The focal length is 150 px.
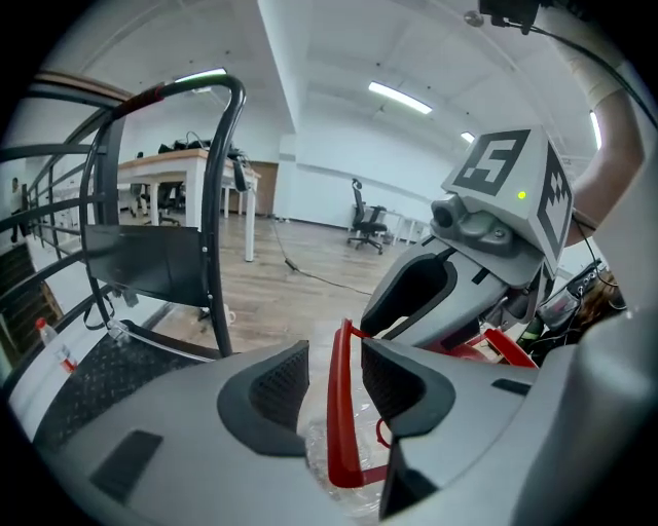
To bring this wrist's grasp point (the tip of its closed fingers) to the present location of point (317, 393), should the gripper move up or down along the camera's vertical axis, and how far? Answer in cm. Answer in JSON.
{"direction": "down", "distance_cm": 41.2}

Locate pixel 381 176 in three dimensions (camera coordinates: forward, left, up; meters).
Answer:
(3.673, -1.203, 2.272)

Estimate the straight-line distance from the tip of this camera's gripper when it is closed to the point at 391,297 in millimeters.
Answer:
57

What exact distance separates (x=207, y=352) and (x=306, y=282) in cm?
88.9

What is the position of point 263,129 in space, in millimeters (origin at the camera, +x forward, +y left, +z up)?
(2928, 1749, 3260)

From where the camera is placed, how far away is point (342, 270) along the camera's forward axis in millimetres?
1554

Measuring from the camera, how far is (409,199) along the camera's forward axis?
4.014 m

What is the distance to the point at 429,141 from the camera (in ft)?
10.827

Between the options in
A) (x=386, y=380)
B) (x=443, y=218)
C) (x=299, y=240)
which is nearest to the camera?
(x=386, y=380)

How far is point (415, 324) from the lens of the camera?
0.100 meters

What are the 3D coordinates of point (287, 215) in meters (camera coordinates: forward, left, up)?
(3.734, 1.206, 1.212)

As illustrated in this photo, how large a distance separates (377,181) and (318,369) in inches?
167.78

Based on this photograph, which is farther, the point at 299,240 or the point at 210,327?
the point at 299,240

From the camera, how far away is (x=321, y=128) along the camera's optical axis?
10.034 feet

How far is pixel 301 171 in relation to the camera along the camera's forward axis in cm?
347.3

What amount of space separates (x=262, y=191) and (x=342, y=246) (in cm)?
273.6

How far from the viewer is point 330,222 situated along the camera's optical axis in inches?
160.51

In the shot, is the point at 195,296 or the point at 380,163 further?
the point at 380,163

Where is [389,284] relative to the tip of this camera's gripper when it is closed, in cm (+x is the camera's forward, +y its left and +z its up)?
(3.3, -4.3, 3.4)

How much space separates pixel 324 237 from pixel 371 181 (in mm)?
2204

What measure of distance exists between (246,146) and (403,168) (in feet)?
13.383

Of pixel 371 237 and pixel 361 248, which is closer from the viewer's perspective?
pixel 361 248

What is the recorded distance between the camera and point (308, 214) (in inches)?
154.72

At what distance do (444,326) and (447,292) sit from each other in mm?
24

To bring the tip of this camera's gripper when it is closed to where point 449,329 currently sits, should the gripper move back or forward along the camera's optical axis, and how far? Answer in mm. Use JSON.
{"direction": "back", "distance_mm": 28}

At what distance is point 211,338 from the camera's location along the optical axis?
544 millimetres

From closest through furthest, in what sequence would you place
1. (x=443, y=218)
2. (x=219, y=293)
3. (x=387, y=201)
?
(x=443, y=218), (x=219, y=293), (x=387, y=201)
